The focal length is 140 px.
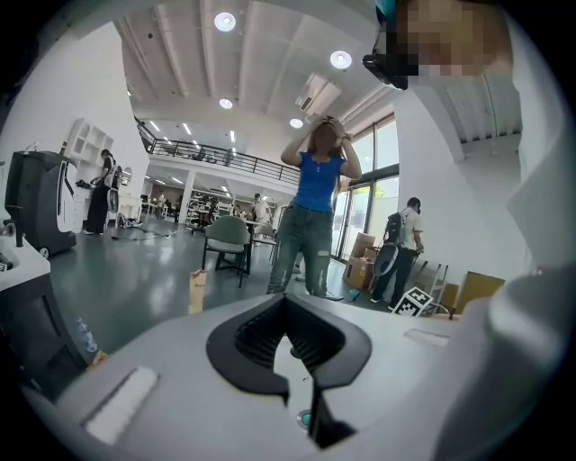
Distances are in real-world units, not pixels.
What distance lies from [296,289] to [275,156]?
6.258m

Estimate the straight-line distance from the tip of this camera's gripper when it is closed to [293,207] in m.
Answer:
0.766

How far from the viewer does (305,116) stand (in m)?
5.103

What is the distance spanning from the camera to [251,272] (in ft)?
6.533

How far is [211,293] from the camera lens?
1.190 m

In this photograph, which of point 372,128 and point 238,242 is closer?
point 238,242

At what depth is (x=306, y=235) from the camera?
0.831 metres

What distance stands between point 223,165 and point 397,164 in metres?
6.335

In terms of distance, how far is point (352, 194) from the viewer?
13.266 ft

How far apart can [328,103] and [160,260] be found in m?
6.178

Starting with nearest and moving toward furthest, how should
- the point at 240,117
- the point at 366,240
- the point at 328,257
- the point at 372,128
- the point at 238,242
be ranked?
the point at 328,257 < the point at 238,242 < the point at 366,240 < the point at 372,128 < the point at 240,117

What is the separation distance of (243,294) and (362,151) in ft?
16.833

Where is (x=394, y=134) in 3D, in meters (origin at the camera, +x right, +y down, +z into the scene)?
(3.062, -2.542, 2.664)

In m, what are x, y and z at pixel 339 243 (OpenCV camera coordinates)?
(1.824, 0.532, 4.163)

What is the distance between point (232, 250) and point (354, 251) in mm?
2218

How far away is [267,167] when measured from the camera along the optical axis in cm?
621.0

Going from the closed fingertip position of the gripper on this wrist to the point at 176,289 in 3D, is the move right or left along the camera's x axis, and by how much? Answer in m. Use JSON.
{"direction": "left", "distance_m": 1.054}

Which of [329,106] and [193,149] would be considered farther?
[193,149]

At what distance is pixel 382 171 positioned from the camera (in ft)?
9.802

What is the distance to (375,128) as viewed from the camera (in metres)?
3.209

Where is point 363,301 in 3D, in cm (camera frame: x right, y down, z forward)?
(116.0, 107.7, 165.9)

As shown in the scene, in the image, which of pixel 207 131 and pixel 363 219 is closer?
pixel 363 219

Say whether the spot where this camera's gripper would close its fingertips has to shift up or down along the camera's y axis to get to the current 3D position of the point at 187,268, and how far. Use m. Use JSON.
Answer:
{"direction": "down", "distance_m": 0.502}

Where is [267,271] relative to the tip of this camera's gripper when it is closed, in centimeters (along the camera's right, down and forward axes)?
(-26.0, 68.0, 205.7)

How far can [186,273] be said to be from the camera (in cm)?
143.0

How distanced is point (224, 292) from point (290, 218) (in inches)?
42.75

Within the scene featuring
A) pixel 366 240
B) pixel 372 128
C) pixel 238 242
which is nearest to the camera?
pixel 238 242
